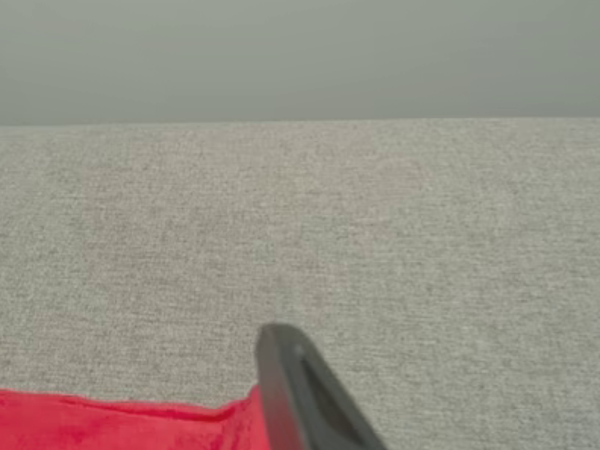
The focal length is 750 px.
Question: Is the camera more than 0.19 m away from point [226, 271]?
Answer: yes

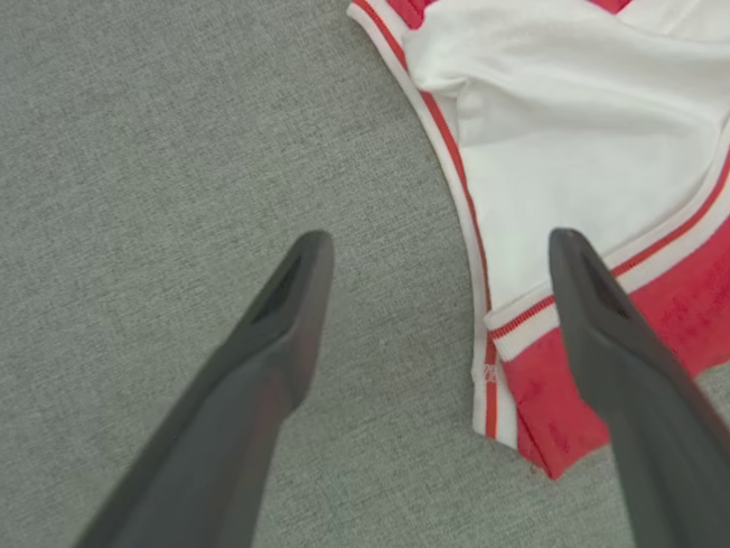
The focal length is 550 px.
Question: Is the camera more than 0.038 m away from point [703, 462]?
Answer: yes

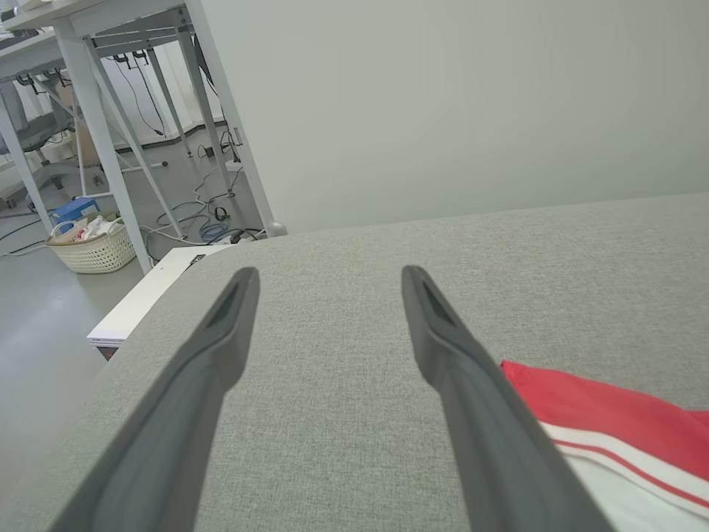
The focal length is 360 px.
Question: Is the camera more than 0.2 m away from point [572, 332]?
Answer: yes

